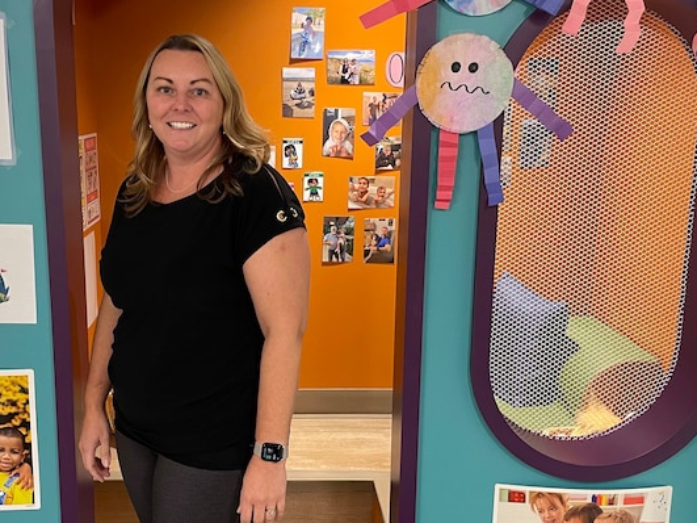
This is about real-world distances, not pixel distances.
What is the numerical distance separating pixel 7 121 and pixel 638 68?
1.25 meters

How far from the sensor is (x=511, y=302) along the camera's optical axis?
1.69 metres

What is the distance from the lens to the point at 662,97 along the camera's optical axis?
1.65 meters

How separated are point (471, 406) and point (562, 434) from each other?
0.22 m

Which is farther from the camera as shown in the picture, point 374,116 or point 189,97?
point 374,116

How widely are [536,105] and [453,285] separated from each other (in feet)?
1.25

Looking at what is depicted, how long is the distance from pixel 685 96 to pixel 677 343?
20.0 inches

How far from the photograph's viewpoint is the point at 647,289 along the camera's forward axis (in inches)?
67.9

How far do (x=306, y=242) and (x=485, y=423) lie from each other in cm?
58

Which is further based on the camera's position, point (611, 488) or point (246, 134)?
point (611, 488)

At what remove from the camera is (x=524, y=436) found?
1.74 meters

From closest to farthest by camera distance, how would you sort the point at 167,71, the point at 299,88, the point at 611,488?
the point at 167,71 < the point at 611,488 < the point at 299,88

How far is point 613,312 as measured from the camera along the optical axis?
1.74 m

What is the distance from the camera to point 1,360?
1633 millimetres

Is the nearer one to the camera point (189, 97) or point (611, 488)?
point (189, 97)

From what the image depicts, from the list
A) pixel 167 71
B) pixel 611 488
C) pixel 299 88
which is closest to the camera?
pixel 167 71

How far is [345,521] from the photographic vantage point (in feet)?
8.56

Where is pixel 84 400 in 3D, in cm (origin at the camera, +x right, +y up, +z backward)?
(-59, -31, -175)

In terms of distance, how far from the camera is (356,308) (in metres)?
3.16

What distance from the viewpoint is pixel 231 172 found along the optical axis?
4.74 feet

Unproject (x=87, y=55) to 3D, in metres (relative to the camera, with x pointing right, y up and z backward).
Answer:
(-0.92, 0.72, -2.77)

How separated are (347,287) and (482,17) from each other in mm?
1706

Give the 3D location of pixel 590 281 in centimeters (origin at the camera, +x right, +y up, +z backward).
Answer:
(50, -4, -172)
